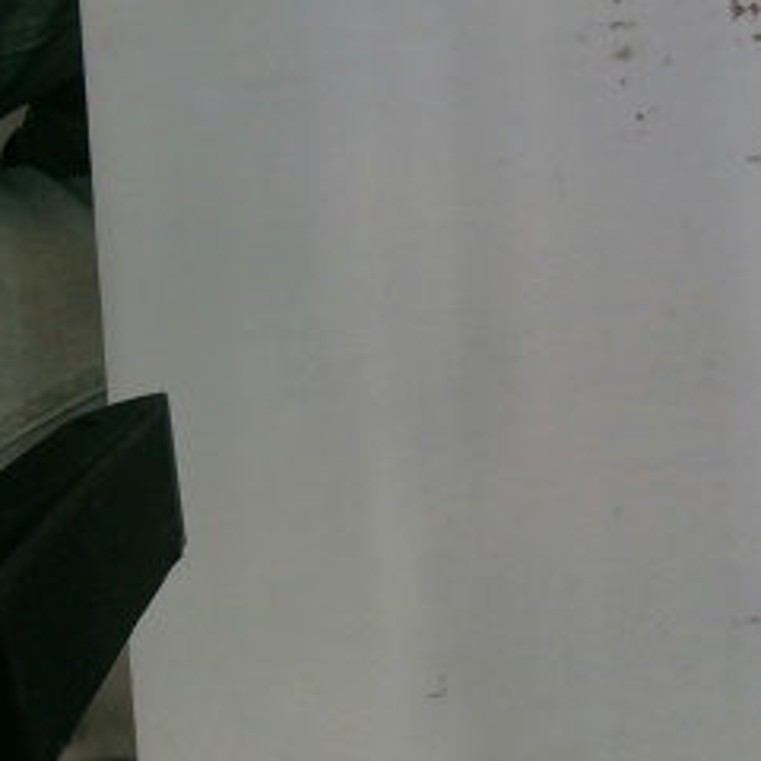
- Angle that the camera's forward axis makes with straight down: 5°
